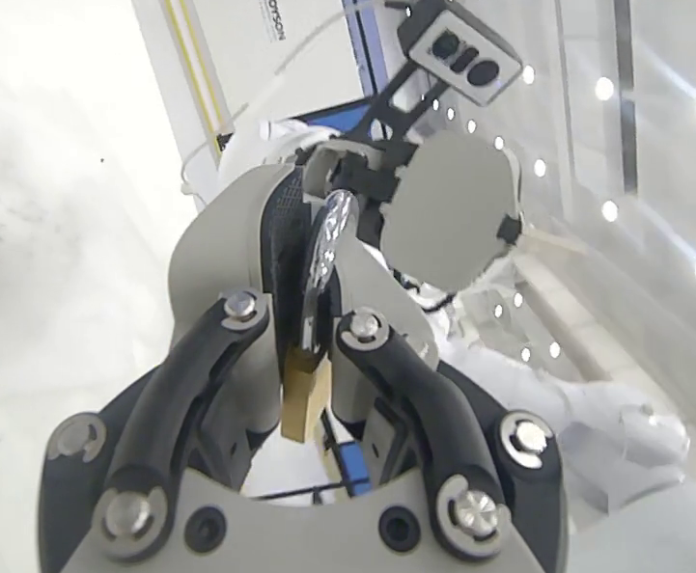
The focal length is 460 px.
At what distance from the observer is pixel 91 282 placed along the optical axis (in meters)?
0.386

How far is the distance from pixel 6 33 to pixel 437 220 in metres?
0.361

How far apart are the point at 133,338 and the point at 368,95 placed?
281.9 centimetres

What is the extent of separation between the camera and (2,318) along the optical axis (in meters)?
0.284

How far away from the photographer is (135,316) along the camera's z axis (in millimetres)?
456

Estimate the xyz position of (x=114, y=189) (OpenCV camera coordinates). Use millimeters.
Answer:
(-237, -96, 442)

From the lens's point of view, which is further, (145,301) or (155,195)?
(155,195)

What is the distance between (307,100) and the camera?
9.604 ft

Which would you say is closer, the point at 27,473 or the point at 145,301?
the point at 27,473

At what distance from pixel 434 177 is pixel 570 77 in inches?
268.58

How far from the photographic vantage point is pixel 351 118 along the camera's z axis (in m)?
2.995

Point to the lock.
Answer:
[307,390]

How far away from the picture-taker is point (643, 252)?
228.54 inches

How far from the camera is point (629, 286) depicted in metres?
6.043

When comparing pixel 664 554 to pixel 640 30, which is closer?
pixel 664 554

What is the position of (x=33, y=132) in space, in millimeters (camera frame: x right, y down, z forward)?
(-247, -118, 327)

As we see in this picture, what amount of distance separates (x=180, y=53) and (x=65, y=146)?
274.9 centimetres

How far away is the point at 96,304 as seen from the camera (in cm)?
38.8
